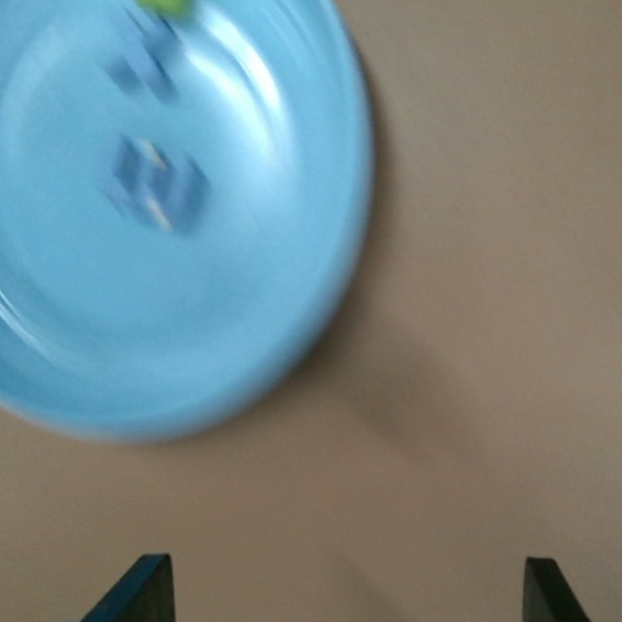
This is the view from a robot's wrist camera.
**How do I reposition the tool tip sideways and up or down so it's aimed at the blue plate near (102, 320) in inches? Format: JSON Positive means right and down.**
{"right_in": -4.0, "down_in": -2.9}

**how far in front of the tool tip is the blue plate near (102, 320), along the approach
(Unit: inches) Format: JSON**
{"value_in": 3.1}

